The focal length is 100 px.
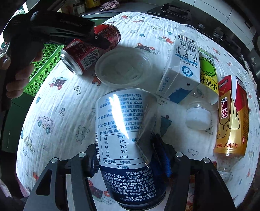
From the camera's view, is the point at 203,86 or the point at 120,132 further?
the point at 203,86

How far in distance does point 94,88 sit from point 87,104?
29mm

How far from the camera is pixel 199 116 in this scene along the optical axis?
0.102 m

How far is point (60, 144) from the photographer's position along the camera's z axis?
0.127 meters

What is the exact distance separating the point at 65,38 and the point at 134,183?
244 mm

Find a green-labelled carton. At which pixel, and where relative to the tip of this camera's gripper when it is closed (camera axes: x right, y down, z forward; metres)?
[207, 71], offset (0.125, -0.100, -0.014)

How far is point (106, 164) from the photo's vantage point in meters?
0.070

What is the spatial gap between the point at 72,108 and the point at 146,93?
0.126 metres

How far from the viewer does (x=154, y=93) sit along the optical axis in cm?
15.2

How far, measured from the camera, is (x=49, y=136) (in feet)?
0.427

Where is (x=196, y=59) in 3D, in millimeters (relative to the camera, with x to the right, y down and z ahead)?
(88, -67, 97)

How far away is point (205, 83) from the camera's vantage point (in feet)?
0.356

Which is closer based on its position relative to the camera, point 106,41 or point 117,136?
point 117,136

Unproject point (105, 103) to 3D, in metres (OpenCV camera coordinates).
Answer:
(-0.020, -0.006, 0.084)

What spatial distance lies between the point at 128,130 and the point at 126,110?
0.050ft

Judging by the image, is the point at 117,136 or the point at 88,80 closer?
the point at 117,136

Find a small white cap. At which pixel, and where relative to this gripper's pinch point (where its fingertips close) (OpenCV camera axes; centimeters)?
(197, 118), offset (8.3, -2.7, -2.6)

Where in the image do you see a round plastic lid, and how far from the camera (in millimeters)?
(123, 66), 166 millimeters

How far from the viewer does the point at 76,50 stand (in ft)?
0.380

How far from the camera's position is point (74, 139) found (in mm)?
131

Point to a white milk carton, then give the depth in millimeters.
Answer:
(183,64), 93 millimeters
